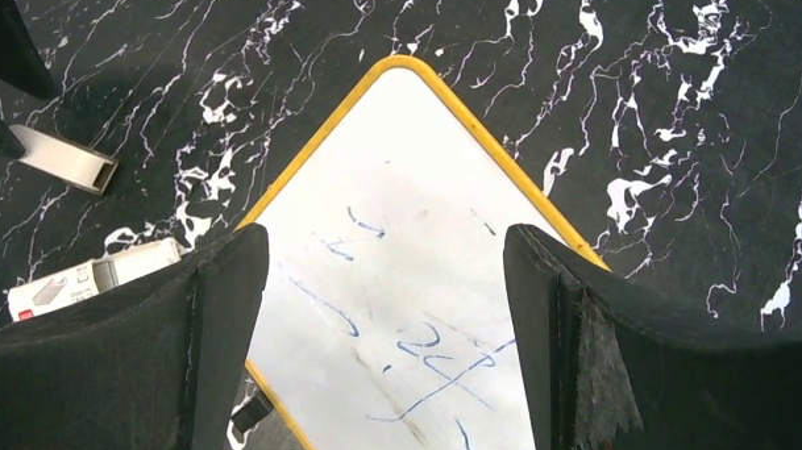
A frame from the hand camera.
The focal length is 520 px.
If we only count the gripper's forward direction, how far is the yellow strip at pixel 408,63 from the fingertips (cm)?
11.2 cm.
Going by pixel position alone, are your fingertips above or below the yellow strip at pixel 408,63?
Below.
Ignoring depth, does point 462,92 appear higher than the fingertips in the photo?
Yes.
